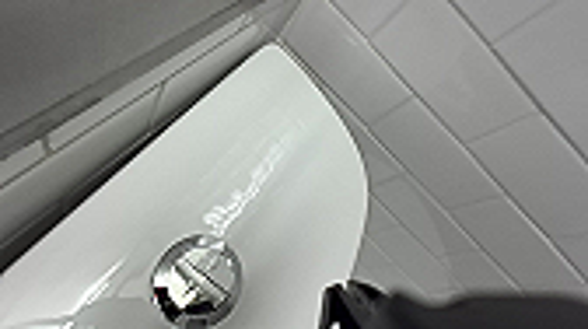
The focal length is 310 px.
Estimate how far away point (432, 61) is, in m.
0.30
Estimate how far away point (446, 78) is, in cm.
30.6
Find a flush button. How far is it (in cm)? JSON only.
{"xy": [197, 274], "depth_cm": 21.6}
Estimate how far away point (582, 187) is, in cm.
29.7
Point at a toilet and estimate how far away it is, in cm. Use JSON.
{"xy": [246, 180], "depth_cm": 26.3}
